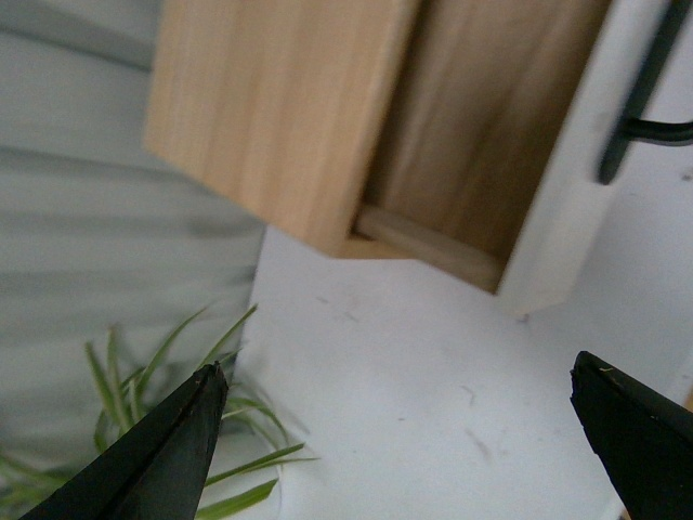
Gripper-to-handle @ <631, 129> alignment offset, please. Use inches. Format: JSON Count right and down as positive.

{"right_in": 4.0, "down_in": -1.3}

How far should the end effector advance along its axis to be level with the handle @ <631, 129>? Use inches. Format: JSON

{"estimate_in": 3.7}

